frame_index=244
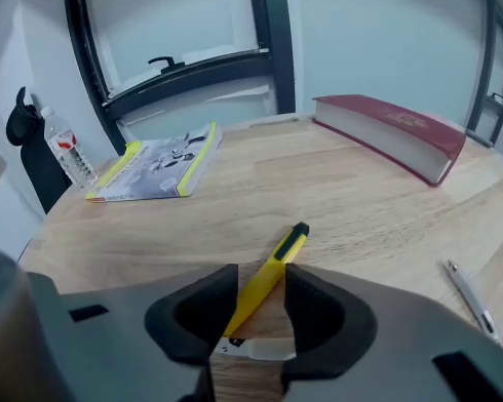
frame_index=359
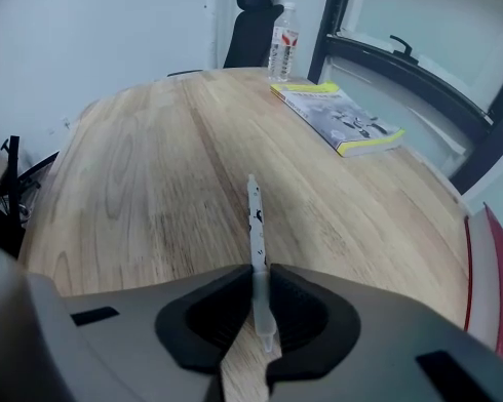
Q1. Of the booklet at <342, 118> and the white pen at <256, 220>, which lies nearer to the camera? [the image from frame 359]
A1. The white pen

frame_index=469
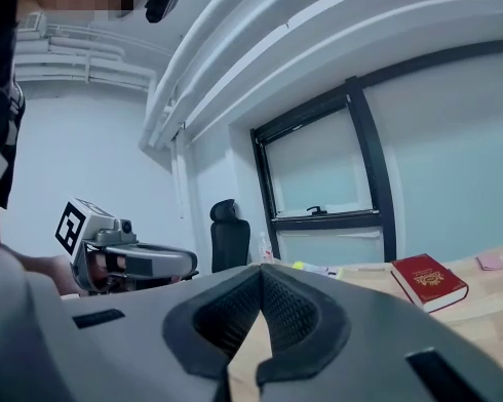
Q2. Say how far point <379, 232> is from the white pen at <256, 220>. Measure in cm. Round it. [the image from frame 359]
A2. Roughly 13 centimeters

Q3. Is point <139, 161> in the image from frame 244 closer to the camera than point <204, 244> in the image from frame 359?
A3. No

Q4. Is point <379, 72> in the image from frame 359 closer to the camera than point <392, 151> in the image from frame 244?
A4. No

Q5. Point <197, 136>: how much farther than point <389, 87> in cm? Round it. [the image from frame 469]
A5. Roughly 97 centimeters

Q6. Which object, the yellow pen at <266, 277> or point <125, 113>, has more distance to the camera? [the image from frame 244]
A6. Point <125, 113>

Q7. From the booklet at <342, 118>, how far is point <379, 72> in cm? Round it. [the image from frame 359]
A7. Roughly 58 centimeters

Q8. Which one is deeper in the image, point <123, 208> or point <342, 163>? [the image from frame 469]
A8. Point <123, 208>

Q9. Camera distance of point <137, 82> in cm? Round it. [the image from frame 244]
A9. Roughly 54 centimeters

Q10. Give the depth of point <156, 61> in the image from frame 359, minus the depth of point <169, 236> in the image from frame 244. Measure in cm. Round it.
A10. 75 centimeters

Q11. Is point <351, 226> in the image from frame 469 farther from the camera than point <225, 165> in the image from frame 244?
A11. Yes

